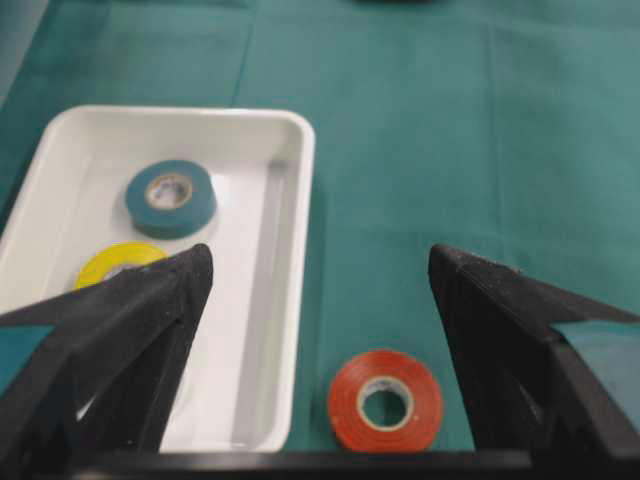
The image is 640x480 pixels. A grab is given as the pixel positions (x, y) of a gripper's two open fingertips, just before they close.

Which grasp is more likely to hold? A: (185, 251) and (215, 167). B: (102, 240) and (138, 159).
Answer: A

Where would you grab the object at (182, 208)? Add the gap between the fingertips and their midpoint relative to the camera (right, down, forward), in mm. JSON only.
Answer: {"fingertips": [[118, 222], [225, 188]], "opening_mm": 90, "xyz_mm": [-112, -25, 520]}

